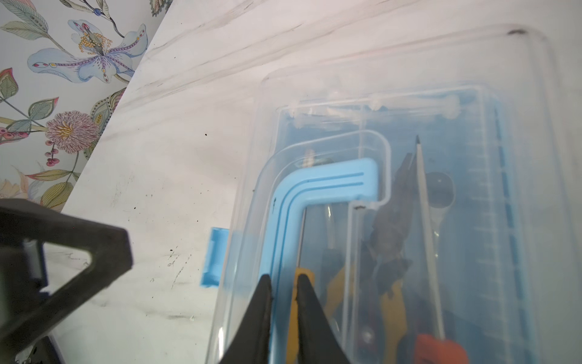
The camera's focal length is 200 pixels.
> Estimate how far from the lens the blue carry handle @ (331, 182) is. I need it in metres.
0.098 metres
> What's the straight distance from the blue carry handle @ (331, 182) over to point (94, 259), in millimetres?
101 millimetres
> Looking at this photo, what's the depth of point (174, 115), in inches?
14.7 inches
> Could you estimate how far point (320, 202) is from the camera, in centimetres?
10.0 centimetres
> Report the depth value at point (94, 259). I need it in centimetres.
7.8 centimetres
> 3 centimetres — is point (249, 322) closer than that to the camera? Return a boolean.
false
